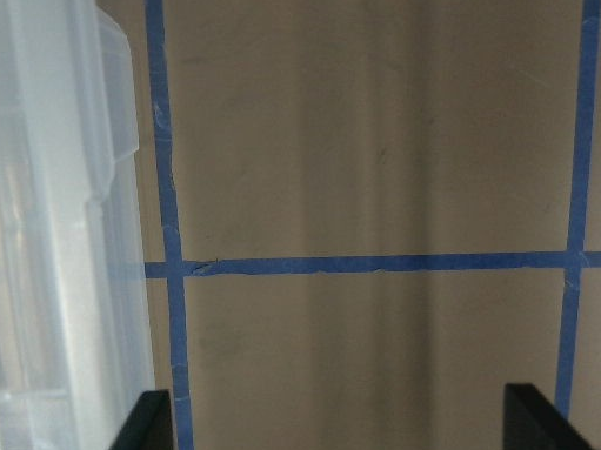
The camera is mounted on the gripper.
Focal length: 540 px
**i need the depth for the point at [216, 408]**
Approx. 346 mm

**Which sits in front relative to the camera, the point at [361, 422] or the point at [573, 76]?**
The point at [573, 76]

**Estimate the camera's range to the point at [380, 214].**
Approx. 317 mm

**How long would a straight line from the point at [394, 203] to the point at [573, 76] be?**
Approx. 121 mm

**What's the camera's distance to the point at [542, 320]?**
Approx. 333 mm

